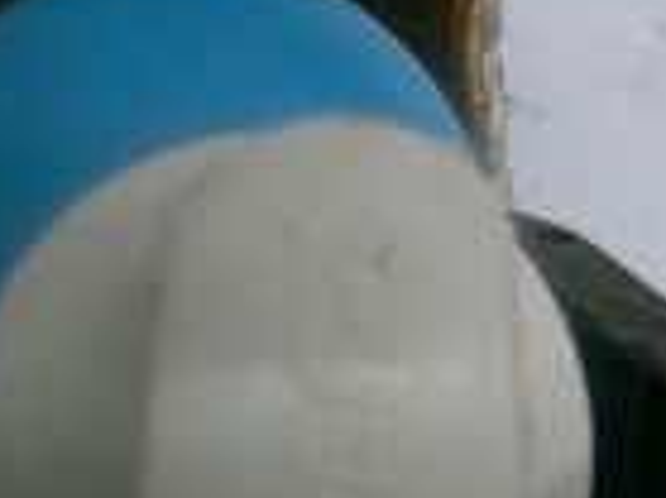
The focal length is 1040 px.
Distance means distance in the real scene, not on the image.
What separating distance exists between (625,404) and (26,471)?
1.79 inches

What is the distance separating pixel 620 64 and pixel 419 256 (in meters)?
0.274

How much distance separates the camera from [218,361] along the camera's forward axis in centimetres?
6.1

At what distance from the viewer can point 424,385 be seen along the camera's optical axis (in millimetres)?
64

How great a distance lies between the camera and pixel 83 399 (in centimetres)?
6.1

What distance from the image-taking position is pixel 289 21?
0.285ft

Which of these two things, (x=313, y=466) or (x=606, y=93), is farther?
(x=606, y=93)

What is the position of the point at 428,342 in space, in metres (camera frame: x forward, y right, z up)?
(0.065, 0.005, -0.005)

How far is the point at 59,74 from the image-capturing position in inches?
3.08

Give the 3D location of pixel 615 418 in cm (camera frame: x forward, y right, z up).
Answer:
(8.6, 2.0, -1.3)

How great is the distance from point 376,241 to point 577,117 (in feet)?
0.875

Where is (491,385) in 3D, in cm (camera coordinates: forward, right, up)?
(6.6, 0.9, -0.8)

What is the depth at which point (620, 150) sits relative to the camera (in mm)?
325

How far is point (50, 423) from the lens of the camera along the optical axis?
0.061m

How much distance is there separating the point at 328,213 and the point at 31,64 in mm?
30

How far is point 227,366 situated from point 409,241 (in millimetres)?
14

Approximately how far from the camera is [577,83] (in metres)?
0.322

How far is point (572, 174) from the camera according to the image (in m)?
0.322
